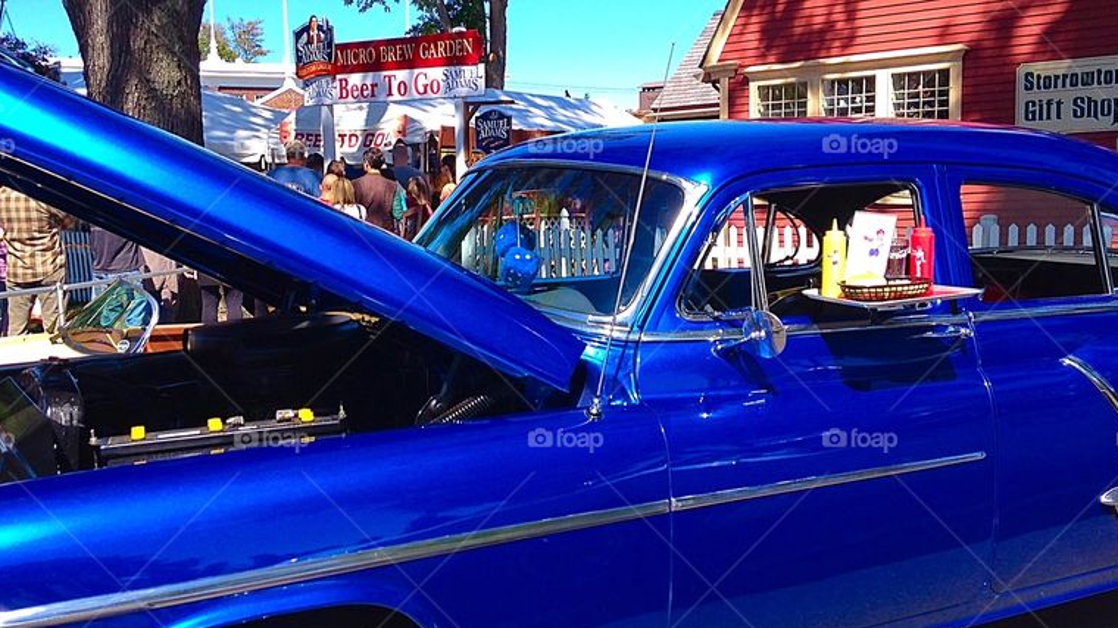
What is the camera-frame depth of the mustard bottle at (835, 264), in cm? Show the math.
Edges: (835, 221), (832, 298)
Physical span parallel to the image plane ~ 23.0 cm
Span in the image = sqrt((835 - 832)**2 + (298 - 221)**2) = 77 px
Focal length ~ 1250 px
Depth = focal length * physical span / span in the image = 1250 * 23.0 / 77 = 373.4 cm
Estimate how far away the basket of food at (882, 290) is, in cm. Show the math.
Edges: (842, 295), (931, 287)
Physical span parallel to the image plane ~ 25.9 cm
Span in the image = sqrt((931 - 842)**2 + (295 - 287)**2) = 89 px
Depth = focal length * physical span / span in the image = 1250 * 25.9 / 89 = 363.8 cm
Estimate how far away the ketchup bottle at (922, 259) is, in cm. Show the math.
Edges: (927, 226), (925, 293)
Physical span parallel to the image plane ~ 20.3 cm
Span in the image = sqrt((927 - 925)**2 + (293 - 226)**2) = 67 px
Depth = focal length * physical span / span in the image = 1250 * 20.3 / 67 = 378.7 cm
